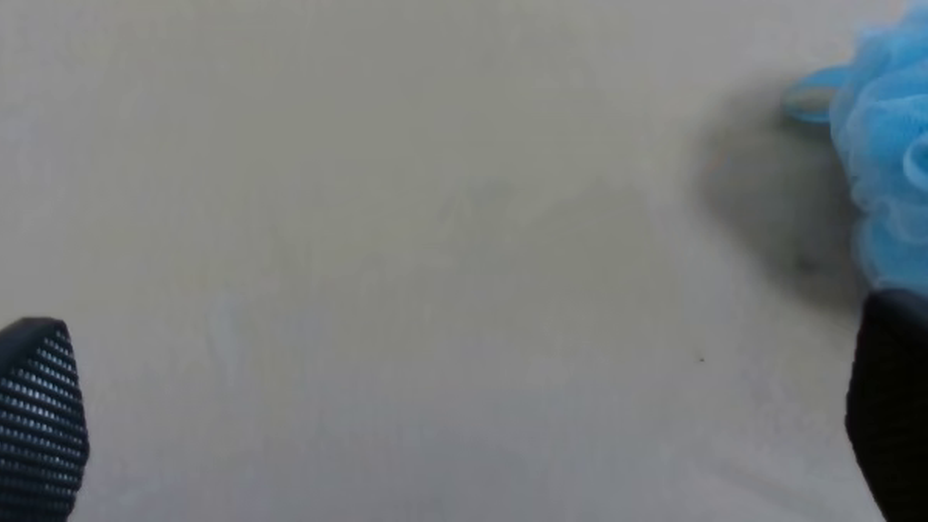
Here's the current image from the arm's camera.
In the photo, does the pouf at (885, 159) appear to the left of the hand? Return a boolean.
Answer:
False
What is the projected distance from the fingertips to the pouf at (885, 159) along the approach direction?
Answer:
0.228 metres.
